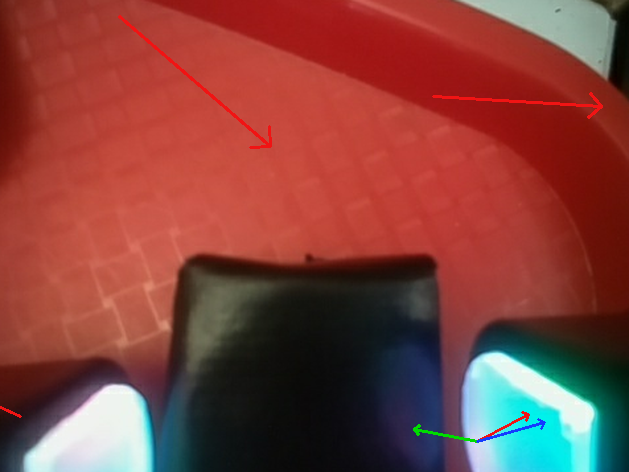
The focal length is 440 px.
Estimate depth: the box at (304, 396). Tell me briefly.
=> Around 6.2 cm.
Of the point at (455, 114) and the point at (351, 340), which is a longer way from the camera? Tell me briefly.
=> The point at (455, 114) is further away.
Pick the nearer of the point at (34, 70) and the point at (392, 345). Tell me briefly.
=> I'd say the point at (392, 345).
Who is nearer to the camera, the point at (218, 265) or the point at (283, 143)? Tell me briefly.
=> The point at (218, 265) is closer to the camera.
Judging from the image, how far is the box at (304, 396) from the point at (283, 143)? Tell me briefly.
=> My estimate is 5.4 cm.
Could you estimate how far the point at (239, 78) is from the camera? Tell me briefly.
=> Looks like 9.7 cm.
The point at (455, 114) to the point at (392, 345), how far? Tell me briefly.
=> approx 6.1 cm
